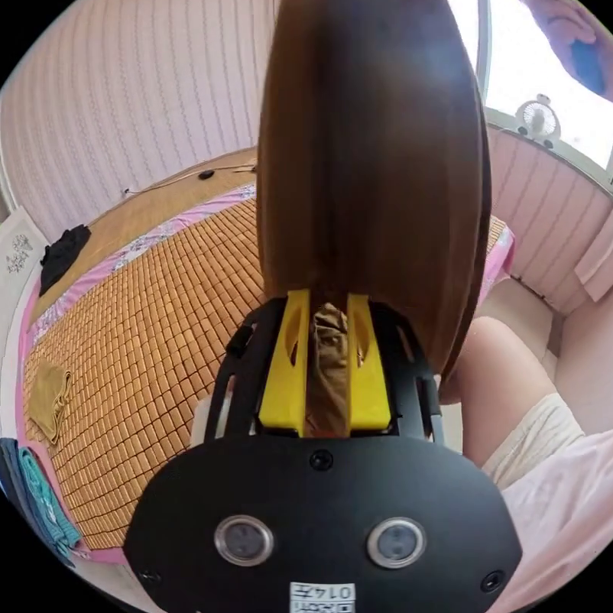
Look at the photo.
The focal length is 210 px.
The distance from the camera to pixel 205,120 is 1309 millimetres.
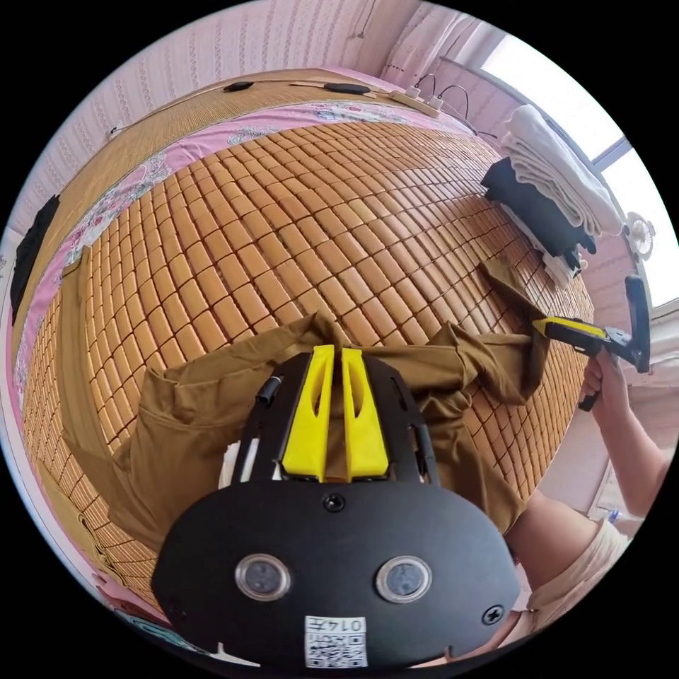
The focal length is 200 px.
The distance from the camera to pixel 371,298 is 214 millimetres.
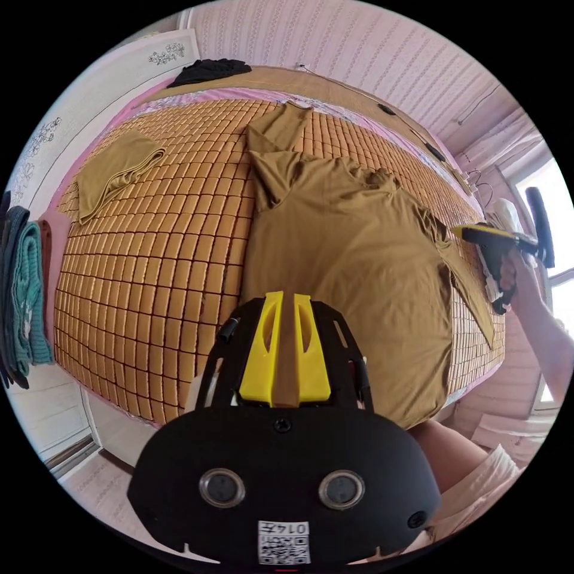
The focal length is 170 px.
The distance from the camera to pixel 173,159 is 249 millimetres.
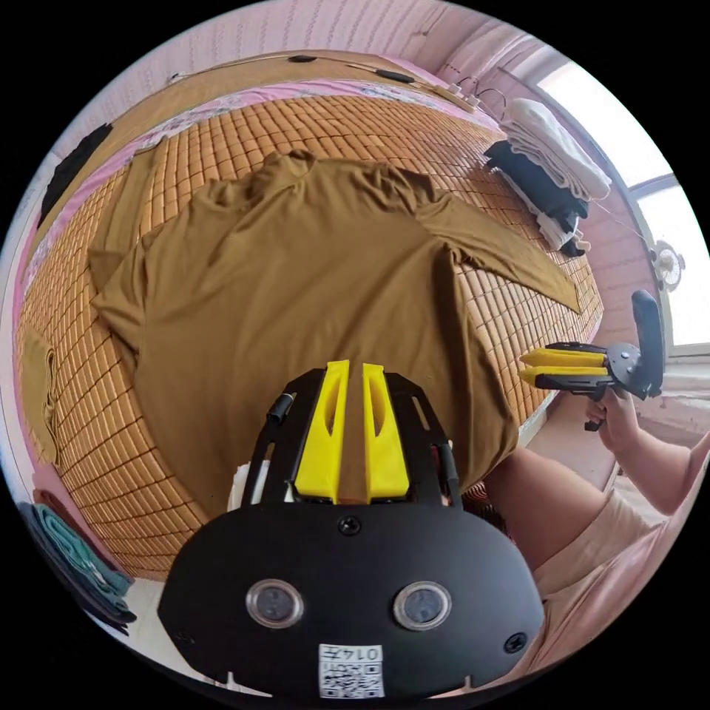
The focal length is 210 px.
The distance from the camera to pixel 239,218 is 215 millimetres.
